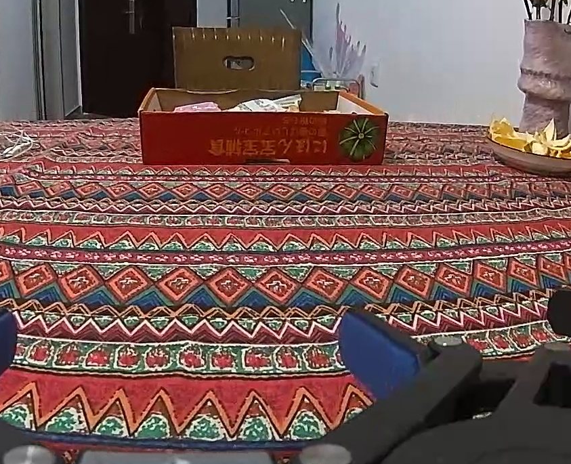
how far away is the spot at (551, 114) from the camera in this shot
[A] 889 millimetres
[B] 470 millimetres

[A]

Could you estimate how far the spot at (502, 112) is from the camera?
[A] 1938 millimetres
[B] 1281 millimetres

[B]

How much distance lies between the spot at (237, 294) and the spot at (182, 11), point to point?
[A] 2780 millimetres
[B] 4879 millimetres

[B]

